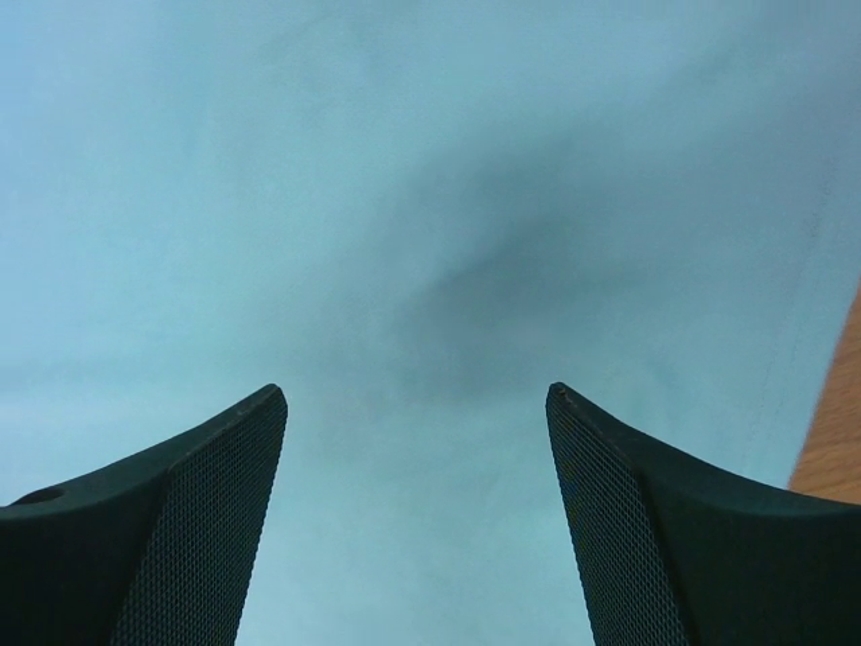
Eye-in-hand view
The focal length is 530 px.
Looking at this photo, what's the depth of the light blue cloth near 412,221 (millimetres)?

191 mm

